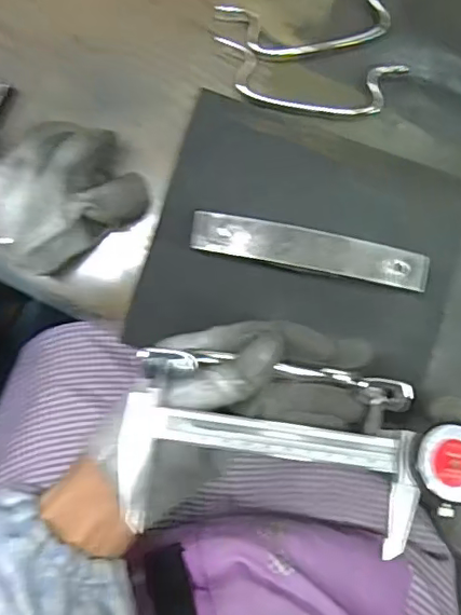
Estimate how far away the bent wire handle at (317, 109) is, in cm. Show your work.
Edge pixels: (213, 39), (410, 70)
Physical span ≈ 13.5 cm
Span in pixels = √((410 − 213)² + (70 − 39)²) = 199 px
Focal length ≈ 600 px
Distance from the camera = focal length × physical span ÷ span in pixels = 600 × 13.5 ÷ 199 = 40.7 cm
